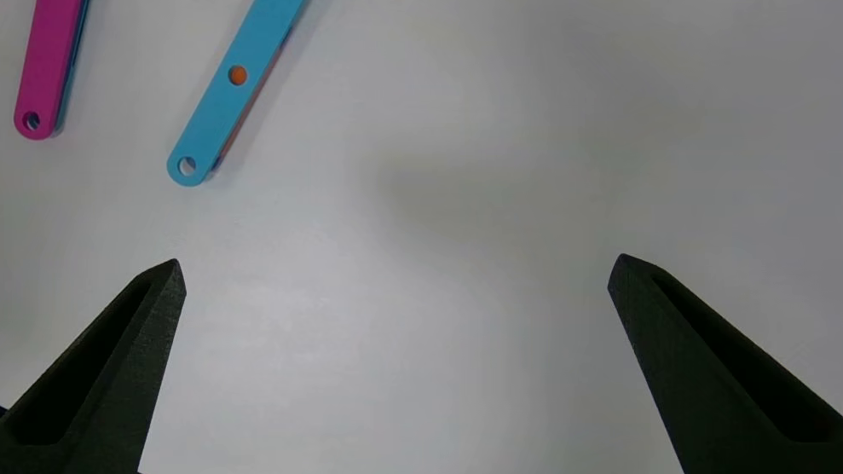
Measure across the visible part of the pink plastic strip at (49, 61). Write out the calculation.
Physical size ≈ 2.2 cm
Opposite edges: (26, 56), (68, 65)
Size in the image = sqrt((68 - 26)^2 + (65 - 56)^2) = 43 px
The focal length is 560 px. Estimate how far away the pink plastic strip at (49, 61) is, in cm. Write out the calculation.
Depth = focal length * physical size / size in the image = 560 * 2.2 / 43 = 28.7 cm
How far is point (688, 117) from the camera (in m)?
0.26
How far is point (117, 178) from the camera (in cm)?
29.2
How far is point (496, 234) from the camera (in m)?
0.28
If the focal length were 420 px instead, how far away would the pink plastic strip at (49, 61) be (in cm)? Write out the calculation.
Depth = focal length * physical size / size in the image = 420 * 2.2 / 43 = 21.5 cm
